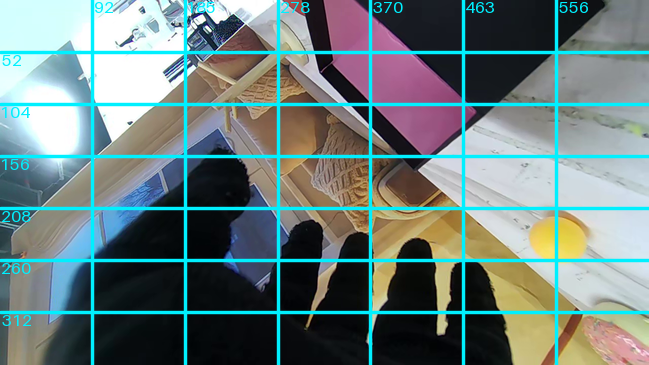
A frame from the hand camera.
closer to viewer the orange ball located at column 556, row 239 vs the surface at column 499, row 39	the surface at column 499, row 39
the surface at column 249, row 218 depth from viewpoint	0.65 m
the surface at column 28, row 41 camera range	0.88 m
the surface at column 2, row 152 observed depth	2.62 m
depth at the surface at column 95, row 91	3.06 m
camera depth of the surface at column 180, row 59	3.00 m
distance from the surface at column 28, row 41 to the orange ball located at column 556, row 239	1.42 m
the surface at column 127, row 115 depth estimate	2.97 m
